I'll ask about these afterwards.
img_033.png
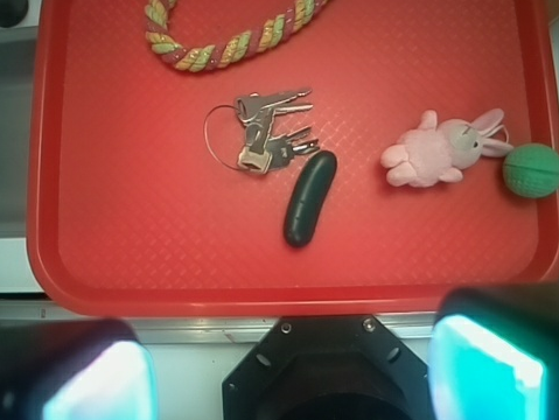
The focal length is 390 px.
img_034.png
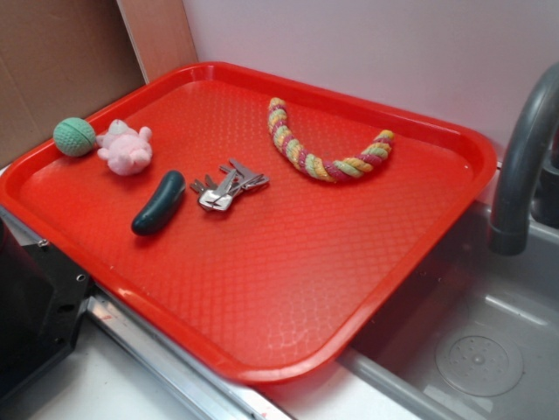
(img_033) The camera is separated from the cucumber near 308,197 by 27.2 centimetres.
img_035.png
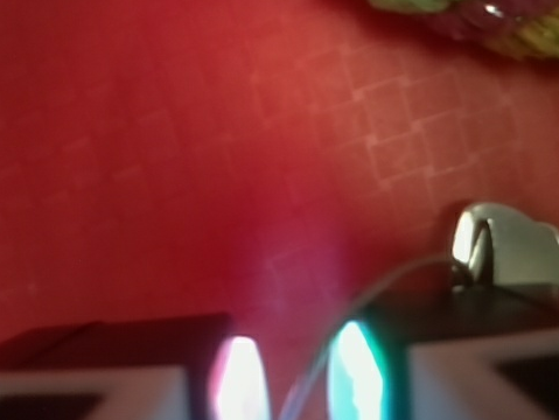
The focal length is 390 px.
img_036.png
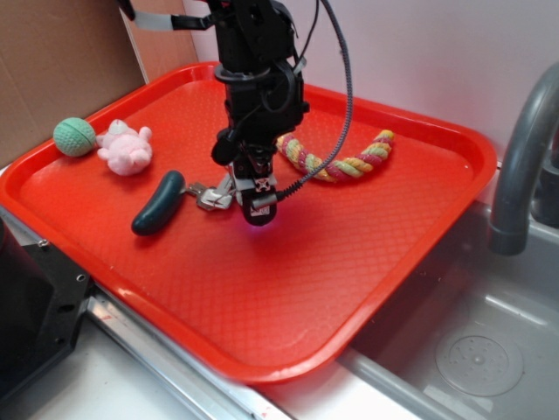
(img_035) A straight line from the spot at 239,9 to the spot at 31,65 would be 4.1 centimetres long.
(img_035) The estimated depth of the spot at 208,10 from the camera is 6.7 centimetres.
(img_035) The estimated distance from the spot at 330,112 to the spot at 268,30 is 1.8 centimetres.
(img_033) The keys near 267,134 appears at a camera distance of 28.5 centimetres.
